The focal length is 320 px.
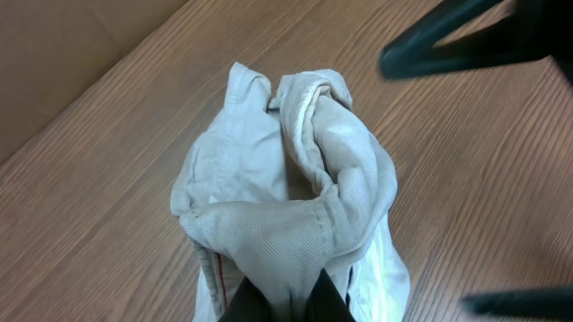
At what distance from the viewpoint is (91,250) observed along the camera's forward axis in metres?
0.42

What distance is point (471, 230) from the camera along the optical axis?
1.463 ft

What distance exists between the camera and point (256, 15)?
537mm

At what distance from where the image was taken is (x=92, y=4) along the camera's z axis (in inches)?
16.33

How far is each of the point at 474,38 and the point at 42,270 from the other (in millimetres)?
522

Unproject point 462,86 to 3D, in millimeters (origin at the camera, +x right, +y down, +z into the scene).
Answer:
(286, -122, 511)

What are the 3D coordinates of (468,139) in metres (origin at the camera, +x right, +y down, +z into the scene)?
(0.280, -0.033, 0.485)

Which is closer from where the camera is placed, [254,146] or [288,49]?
[254,146]

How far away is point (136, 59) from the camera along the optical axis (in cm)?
50.6

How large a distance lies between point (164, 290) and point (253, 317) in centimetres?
40.6

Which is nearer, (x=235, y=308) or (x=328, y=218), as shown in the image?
(x=235, y=308)

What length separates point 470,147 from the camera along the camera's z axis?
48.2 centimetres

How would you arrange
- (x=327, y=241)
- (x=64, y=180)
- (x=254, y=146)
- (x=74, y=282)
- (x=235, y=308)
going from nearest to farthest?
(x=235, y=308) < (x=327, y=241) < (x=254, y=146) < (x=74, y=282) < (x=64, y=180)

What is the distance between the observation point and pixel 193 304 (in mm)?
409

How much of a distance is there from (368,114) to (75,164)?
435 millimetres

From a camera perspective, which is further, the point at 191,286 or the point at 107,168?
the point at 107,168

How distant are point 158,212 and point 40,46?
25.0 cm

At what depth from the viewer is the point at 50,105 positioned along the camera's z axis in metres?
0.46

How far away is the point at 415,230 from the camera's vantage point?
443 millimetres

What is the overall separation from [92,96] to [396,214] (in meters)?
0.48

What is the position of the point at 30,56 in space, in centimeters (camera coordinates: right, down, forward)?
(-31.3, -12.8, 39.1)

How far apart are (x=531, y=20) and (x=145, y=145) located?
0.46 m

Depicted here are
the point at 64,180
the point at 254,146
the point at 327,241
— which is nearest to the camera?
the point at 327,241
